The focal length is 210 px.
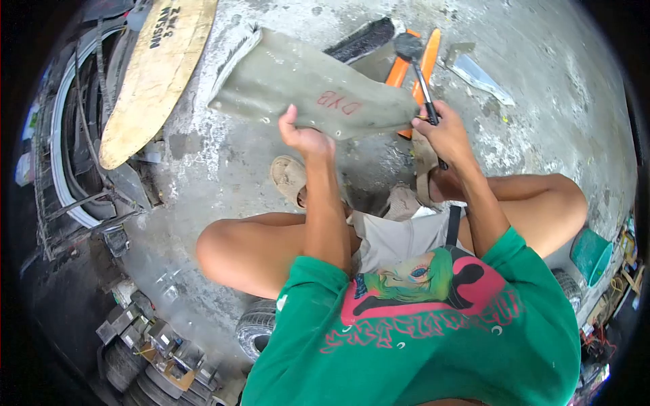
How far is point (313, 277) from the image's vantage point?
32.1cm

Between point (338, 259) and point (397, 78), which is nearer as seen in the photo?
point (338, 259)

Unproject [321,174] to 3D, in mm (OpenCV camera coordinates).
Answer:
(-18, -63, 339)

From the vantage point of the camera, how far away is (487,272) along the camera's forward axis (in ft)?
0.755

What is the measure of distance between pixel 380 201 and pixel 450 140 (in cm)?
40.5

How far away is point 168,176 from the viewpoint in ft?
2.592

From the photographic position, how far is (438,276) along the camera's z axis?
29.1cm

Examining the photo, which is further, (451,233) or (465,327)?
(451,233)

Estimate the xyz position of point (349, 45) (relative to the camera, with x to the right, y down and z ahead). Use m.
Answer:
(0.047, -0.491, 0.458)

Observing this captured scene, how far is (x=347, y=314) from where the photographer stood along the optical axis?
0.276 metres

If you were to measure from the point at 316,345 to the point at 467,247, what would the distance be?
34.0 cm

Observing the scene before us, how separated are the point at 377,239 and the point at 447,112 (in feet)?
0.937

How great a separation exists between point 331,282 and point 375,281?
2.79 inches

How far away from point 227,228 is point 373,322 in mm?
298

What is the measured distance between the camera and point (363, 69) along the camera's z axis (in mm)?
513

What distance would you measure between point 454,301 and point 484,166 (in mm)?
551

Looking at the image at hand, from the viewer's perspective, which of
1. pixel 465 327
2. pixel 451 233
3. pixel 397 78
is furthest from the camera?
pixel 397 78

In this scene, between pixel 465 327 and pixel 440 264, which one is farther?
pixel 440 264

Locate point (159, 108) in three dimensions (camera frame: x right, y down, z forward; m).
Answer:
(-0.673, -0.408, 0.516)

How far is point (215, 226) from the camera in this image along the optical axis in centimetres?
35.7

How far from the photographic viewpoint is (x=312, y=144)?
312 mm

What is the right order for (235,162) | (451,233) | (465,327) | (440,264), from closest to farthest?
(465,327), (440,264), (451,233), (235,162)

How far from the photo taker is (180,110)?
65.1 cm
